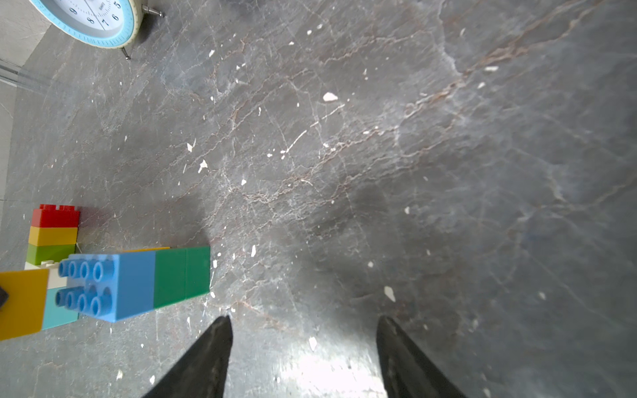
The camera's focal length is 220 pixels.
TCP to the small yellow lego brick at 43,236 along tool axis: 0.138 metres
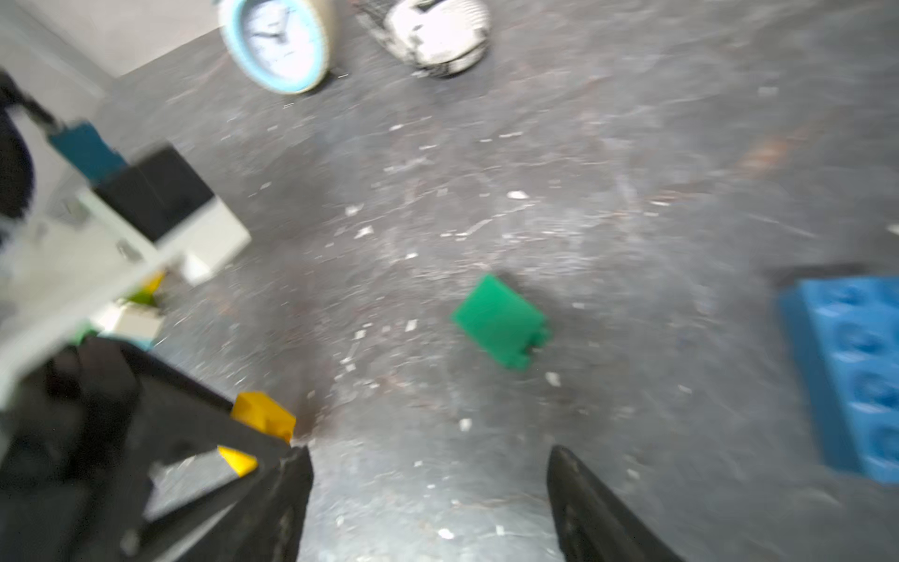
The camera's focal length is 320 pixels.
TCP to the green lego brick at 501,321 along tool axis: 0.075 metres
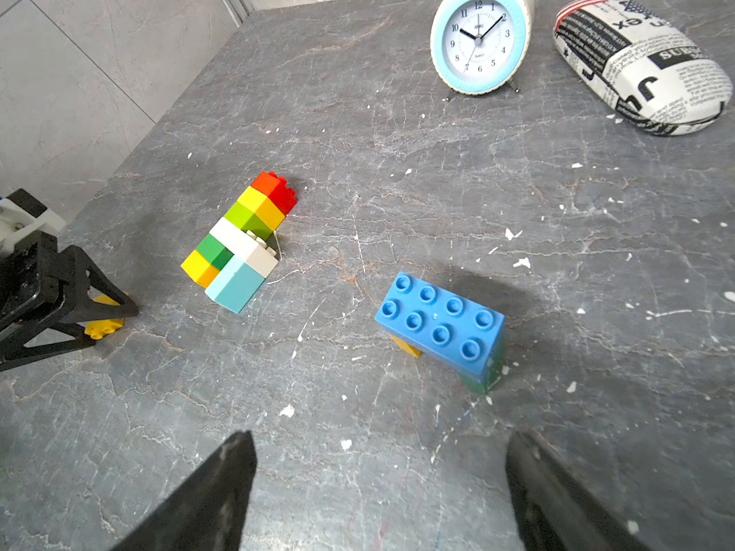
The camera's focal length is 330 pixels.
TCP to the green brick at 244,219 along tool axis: 0.220 metres
